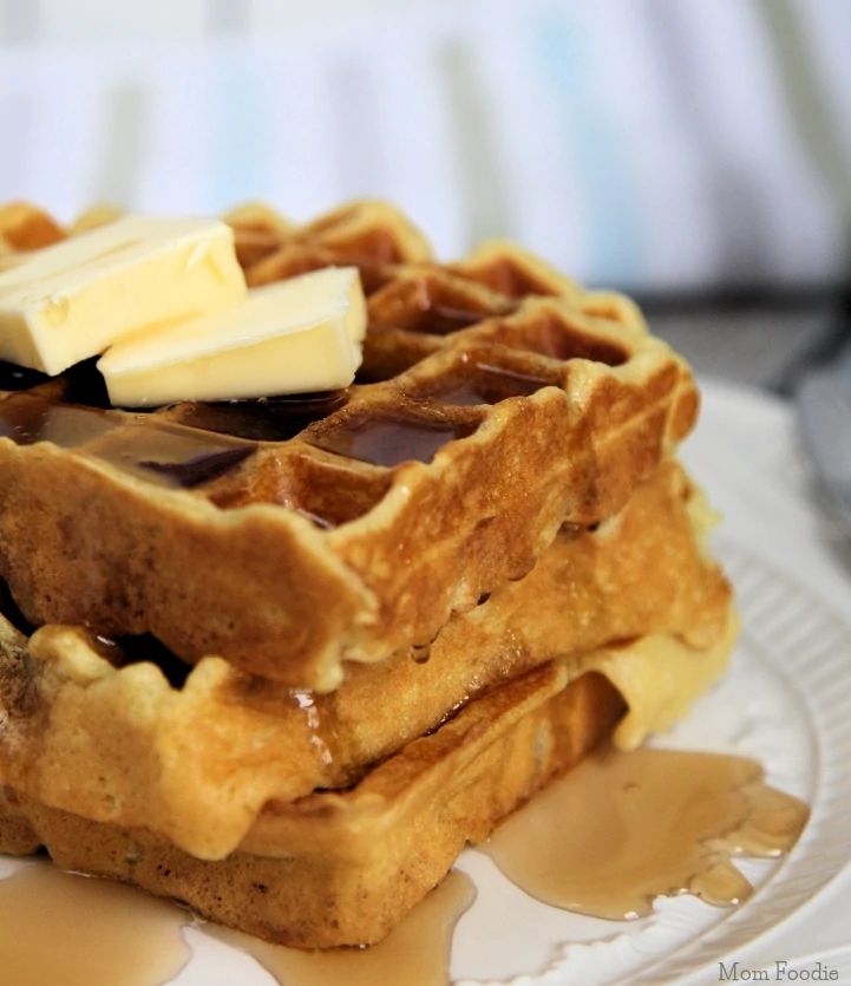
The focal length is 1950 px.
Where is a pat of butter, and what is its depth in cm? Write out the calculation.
Pixel: (249, 347)
Opposite edges: (107, 385), (365, 314)
Apparent span = √((365 - 107)² + (385 - 314)²) = 268 px
True span ≈ 3.3 cm
Depth = focal length · true span / apparent span = 1950 · 3.3 / 268 = 24.0 cm
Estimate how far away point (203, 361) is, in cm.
24.0
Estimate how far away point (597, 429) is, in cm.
24.6
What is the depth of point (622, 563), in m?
0.257
